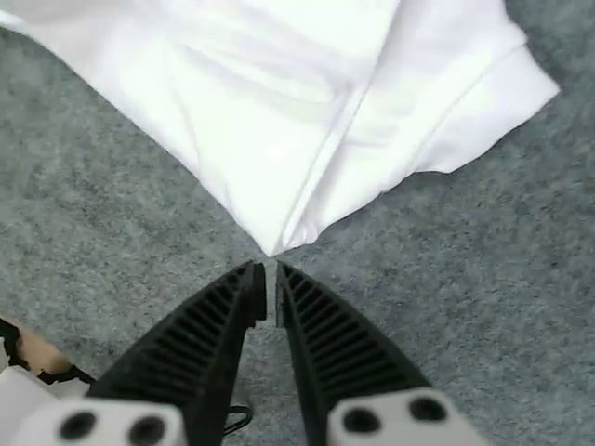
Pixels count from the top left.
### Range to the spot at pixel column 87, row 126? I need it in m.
0.177 metres.

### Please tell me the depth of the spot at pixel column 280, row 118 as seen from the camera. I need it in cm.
16.6 centimetres.

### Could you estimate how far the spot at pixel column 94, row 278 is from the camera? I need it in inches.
8.4 inches.

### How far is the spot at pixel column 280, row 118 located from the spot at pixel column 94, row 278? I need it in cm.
12.6 centimetres.

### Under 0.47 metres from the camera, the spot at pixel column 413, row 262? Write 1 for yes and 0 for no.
1

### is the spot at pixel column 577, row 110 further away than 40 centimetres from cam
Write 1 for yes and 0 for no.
0

